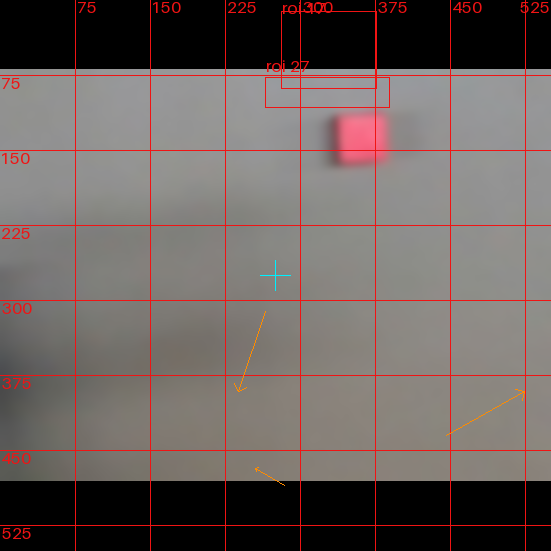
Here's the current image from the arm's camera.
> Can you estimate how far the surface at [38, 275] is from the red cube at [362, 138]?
280 millimeters
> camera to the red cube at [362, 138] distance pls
559 millimeters
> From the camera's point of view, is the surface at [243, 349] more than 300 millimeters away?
yes
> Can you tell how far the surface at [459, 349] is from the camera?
633 millimeters
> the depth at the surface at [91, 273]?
621 millimeters
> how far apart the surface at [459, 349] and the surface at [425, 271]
75 millimeters
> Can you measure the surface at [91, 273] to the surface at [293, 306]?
164 millimeters
